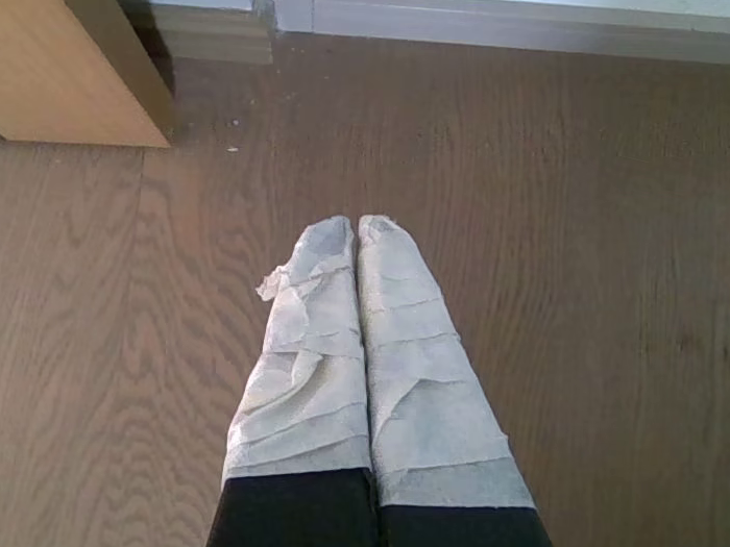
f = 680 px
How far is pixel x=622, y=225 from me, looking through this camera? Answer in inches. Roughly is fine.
Roughly 25 inches.
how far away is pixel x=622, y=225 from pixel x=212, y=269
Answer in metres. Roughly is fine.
About 0.37 metres, straight-line.
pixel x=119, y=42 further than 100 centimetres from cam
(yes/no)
no
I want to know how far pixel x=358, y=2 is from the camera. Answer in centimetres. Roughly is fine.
Depth: 58 centimetres.
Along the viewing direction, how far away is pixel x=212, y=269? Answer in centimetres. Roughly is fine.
59 centimetres, roughly.
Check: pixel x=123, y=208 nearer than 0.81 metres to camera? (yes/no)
yes
